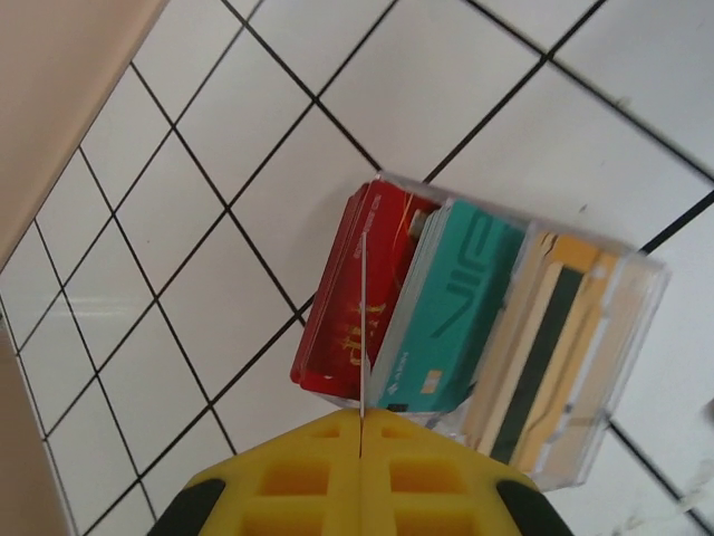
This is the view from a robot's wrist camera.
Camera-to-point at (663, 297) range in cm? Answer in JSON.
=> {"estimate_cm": 18.7}
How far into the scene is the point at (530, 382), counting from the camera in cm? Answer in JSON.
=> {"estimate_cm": 17.0}
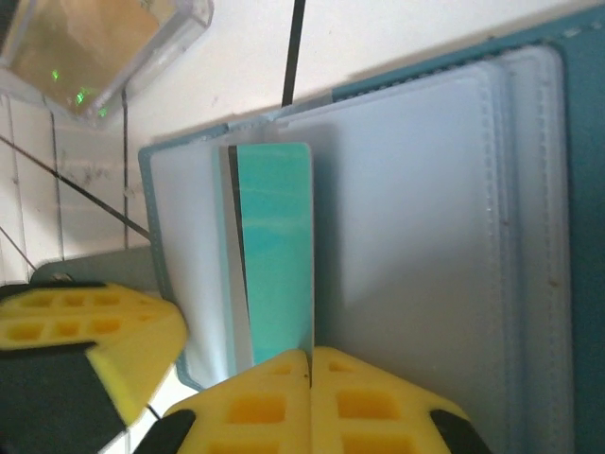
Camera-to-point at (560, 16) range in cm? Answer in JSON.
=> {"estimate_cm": 6.2}
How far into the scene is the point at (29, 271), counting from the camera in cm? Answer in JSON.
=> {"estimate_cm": 33.2}
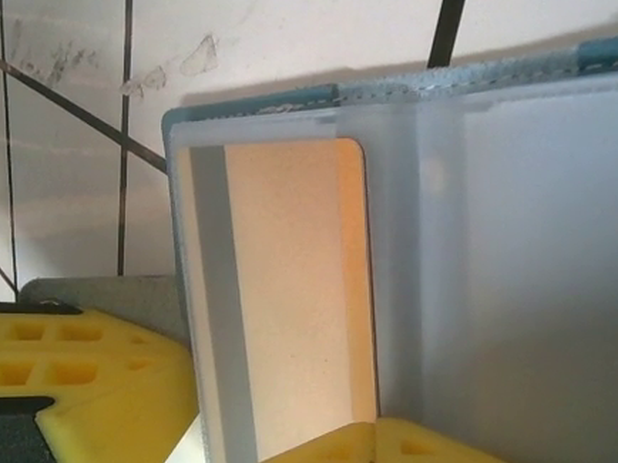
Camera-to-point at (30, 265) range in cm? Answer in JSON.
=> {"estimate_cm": 24.6}
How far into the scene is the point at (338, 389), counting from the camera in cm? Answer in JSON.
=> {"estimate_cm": 9.8}
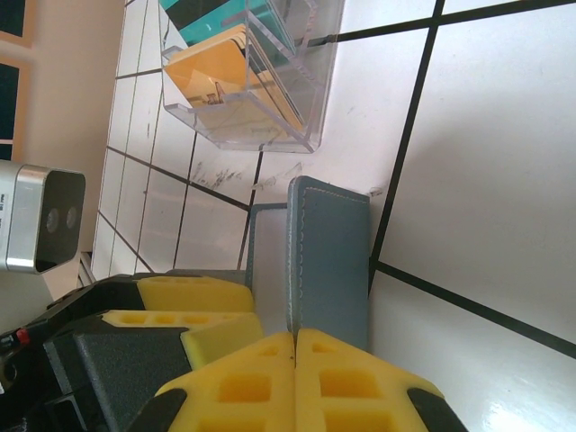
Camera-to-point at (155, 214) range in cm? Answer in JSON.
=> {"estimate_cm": 35.6}
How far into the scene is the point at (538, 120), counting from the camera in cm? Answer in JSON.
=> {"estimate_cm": 10.9}
